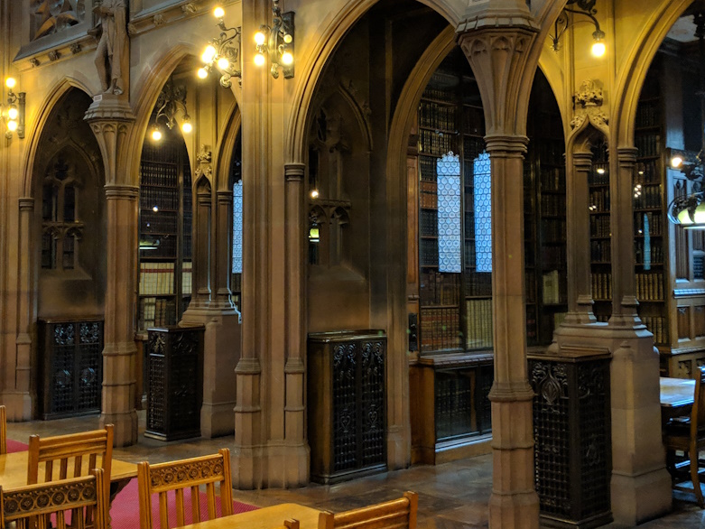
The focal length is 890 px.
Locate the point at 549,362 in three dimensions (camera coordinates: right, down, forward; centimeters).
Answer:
(131, 65, 591)

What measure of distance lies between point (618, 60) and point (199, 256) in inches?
209

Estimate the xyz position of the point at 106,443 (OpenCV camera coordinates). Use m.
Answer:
(-1.20, 0.87, 4.44)

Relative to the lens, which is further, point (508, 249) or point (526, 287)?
point (526, 287)

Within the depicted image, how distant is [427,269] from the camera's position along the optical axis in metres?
9.49

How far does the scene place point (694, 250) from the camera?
10294 millimetres

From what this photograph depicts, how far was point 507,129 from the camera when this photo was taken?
563 cm

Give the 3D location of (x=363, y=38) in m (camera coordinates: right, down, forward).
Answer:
(0.10, -2.05, 8.00)

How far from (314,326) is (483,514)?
7.44ft

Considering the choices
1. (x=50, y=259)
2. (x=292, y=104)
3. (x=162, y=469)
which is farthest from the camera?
(x=50, y=259)

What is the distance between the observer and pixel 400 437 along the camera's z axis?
26.1 feet

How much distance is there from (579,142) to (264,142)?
8.34 feet

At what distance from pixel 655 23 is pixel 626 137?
85cm

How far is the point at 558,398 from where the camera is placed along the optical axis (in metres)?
5.88

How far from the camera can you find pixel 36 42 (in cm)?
1050

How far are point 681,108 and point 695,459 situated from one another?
5.15 m

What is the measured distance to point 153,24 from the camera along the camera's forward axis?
8613 mm

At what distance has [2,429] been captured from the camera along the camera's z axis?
525cm

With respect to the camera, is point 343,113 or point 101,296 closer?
point 343,113

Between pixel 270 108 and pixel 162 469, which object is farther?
pixel 270 108

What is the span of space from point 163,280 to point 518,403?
780cm

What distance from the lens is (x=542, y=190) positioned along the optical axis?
11.0 meters

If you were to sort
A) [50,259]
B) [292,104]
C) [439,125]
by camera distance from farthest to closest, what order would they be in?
[50,259] → [439,125] → [292,104]
